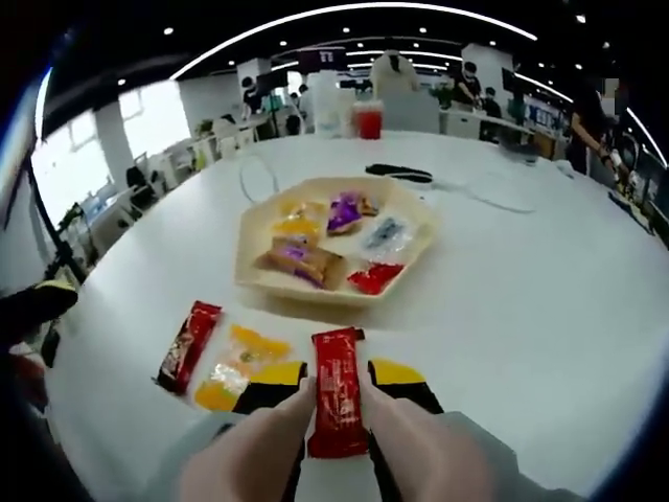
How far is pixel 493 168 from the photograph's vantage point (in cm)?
39.2

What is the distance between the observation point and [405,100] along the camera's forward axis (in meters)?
0.992

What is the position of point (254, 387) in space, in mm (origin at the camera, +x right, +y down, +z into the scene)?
(-35, 53, 76)

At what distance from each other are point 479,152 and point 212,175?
0.803 meters

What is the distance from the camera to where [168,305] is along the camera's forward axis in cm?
19.5

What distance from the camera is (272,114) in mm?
3070

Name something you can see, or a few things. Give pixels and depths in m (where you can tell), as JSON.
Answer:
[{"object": "white table", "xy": [544, 303]}, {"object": "beige tray", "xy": [261, 274], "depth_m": 0.199}, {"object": "red snack packet", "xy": [338, 406], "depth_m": 0.104}]

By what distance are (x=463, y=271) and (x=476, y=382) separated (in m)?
0.107

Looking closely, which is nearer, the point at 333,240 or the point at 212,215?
the point at 333,240

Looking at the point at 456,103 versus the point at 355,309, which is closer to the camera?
the point at 355,309

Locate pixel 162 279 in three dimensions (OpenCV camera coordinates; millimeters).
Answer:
(-238, 27, 230)

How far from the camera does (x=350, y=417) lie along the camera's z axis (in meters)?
0.098

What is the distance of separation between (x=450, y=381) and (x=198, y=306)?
0.218 m

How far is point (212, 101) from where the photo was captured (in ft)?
13.065

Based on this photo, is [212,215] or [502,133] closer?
[212,215]

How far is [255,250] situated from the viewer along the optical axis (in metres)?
0.219

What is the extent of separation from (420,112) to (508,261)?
119.6 cm

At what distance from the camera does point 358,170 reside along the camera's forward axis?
15.63 inches
